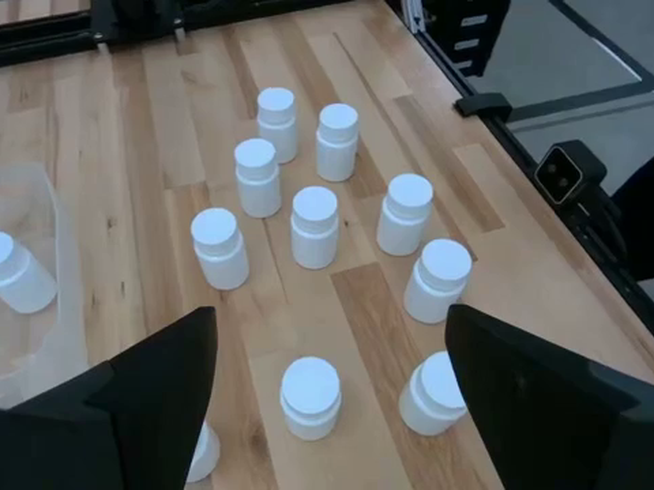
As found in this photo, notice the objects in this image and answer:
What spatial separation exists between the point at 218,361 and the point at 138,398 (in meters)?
0.300

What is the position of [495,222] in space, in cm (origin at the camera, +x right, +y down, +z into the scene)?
(16.1, -2.1, 43.6)

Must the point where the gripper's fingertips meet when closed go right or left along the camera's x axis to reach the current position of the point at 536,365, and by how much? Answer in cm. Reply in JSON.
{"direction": "right", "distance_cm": 3.2}

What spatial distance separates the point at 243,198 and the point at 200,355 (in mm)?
338

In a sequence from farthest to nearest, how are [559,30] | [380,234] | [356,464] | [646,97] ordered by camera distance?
[559,30], [646,97], [380,234], [356,464]

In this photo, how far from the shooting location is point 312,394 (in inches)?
10.50

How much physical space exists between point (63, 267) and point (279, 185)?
7.81 inches

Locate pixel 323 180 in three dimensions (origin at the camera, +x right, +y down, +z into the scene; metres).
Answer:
(-0.004, -0.067, 0.462)

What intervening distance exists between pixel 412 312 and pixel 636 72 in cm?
218.1

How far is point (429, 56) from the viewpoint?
1.941 feet

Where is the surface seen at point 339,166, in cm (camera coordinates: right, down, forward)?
(1.2, -7.8, 44.3)

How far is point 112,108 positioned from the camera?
521 mm

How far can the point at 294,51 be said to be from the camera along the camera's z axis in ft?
1.951

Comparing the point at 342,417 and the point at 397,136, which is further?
the point at 397,136

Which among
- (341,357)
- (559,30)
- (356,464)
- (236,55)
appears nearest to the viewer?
(356,464)

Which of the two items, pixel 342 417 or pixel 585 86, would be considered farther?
pixel 585 86

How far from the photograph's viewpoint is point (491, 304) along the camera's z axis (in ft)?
1.265

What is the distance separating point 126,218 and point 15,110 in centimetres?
24.8

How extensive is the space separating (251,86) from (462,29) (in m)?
0.426

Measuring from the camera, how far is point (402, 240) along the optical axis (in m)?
0.391

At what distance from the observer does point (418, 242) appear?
0.403 metres

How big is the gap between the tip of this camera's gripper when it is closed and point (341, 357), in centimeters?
25.4

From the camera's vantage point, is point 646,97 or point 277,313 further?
point 646,97

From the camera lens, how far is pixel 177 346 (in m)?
0.078

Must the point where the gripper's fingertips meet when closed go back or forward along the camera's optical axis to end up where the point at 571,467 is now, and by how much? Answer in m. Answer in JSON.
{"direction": "back", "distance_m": 0.042}

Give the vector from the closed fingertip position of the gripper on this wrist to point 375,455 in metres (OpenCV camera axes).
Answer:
(0.032, 0.129, 0.203)

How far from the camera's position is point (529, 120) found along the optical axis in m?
1.774
